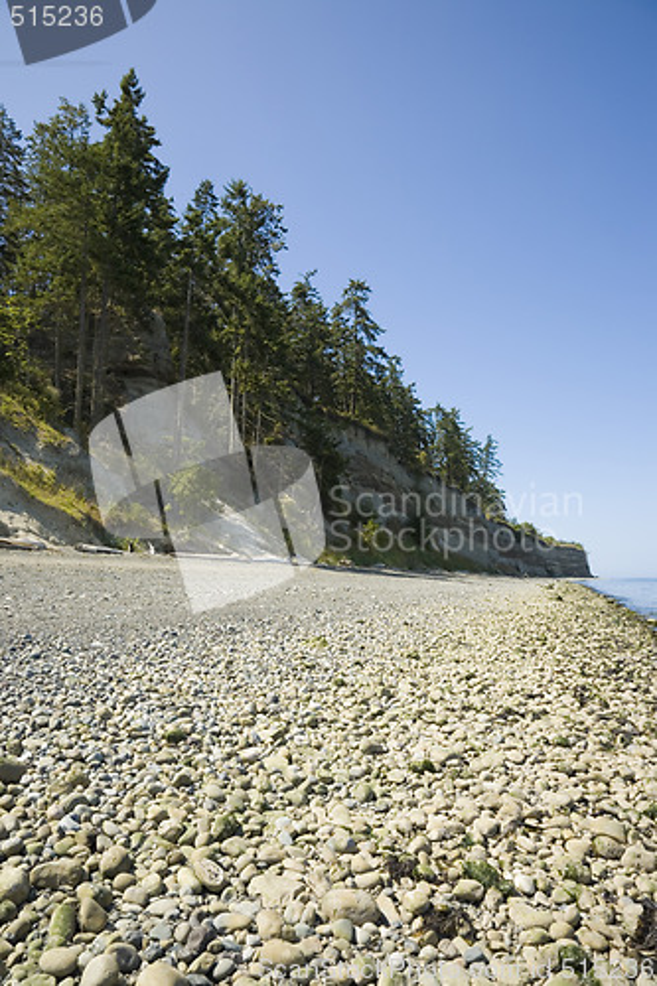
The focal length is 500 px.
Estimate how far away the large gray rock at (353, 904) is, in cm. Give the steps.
Endpoints: (320, 904), (379, 910)
Real size ≈ 35.9 cm
Apparent size = √((379 − 320)² + (910 − 904)²) = 59 px
Depth = focal length × real size ÷ apparent size = 500 × 35.9 ÷ 59 = 304.2 cm
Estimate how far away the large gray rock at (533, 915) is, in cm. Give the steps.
Endpoints: (508, 903), (552, 921)
Real size ≈ 28.6 cm
Apparent size = √((552 − 508)² + (921 − 903)²) = 48 px
Depth = focal length × real size ÷ apparent size = 500 × 28.6 ÷ 48 = 297.9 cm
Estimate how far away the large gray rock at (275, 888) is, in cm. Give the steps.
Endpoints: (248, 886), (298, 893)
Real size ≈ 32.0 cm
Apparent size = √((298 − 248)² + (893 − 886)²) = 50 px
Depth = focal length × real size ÷ apparent size = 500 × 32.0 ÷ 50 = 320.0 cm
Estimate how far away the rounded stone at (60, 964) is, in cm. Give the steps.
Endpoints: (39, 962), (78, 962)
Real size ≈ 19.6 cm
Apparent size = 78 − 39 = 39 px
Depth = focal length × real size ÷ apparent size = 500 × 19.6 ÷ 39 = 251.3 cm
